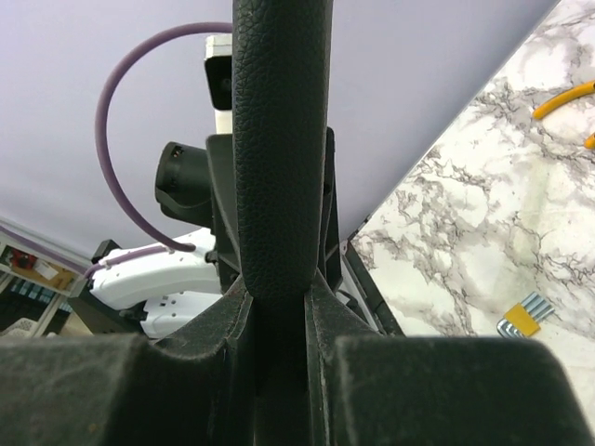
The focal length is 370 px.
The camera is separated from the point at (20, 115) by 57.2cm.
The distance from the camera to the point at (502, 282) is 43.1cm.
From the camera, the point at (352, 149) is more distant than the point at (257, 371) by 59.9cm.
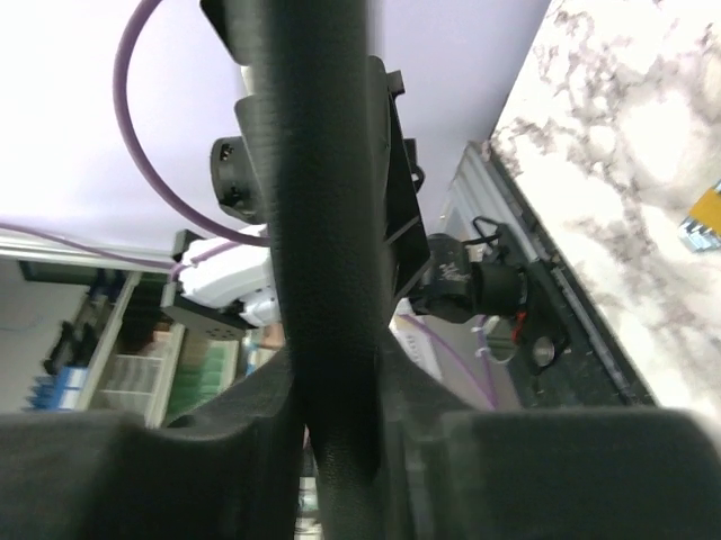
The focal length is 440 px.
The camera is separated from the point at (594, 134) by 43.1cm.
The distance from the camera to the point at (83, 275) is 275.4cm.
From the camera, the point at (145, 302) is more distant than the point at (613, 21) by 211.5cm.
